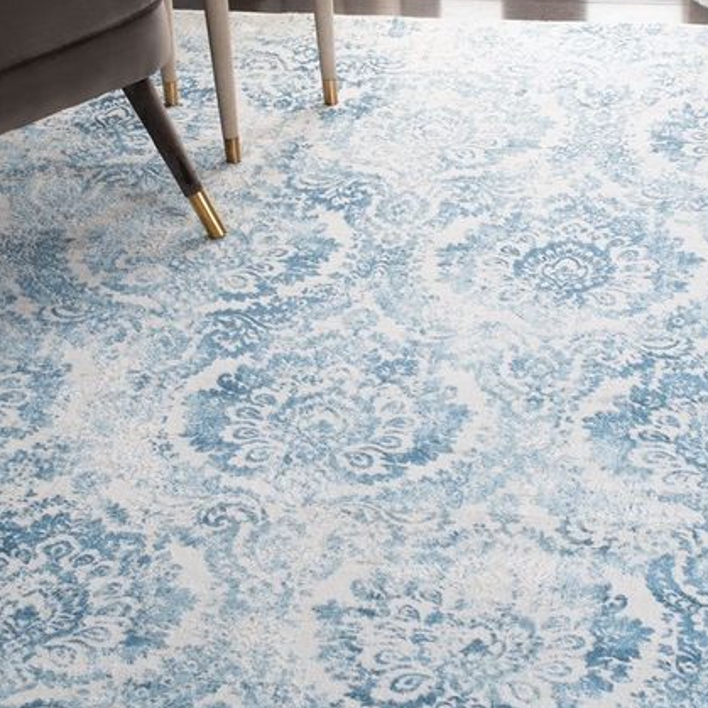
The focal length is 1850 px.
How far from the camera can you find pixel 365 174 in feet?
11.3

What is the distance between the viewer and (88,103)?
12.4 ft

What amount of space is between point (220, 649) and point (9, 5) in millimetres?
1216

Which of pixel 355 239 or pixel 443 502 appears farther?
pixel 355 239

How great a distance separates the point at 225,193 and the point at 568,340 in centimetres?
79

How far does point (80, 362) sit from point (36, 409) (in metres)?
0.13

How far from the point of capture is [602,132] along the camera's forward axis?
3508mm

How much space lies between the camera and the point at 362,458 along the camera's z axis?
274cm

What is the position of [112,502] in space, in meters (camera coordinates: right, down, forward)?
(-0.35, 0.22, 2.69)

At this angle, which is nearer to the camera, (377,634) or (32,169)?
(377,634)

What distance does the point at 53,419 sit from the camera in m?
2.87

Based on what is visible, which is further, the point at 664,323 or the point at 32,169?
the point at 32,169

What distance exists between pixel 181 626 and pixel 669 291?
41.5 inches

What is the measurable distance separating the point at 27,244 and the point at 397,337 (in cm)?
75

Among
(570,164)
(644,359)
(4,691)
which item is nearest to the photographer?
(4,691)

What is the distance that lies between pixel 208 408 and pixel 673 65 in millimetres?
1386

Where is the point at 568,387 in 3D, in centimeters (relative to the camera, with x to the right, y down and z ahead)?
(33, 5, 285)

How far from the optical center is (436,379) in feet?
9.49

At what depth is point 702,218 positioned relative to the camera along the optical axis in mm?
3231

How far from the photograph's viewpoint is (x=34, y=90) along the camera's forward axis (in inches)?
117

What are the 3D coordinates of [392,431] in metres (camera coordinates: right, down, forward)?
(0.06, 0.12, 2.79)

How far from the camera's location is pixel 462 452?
8.99 feet

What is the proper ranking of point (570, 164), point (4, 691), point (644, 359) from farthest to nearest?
1. point (570, 164)
2. point (644, 359)
3. point (4, 691)
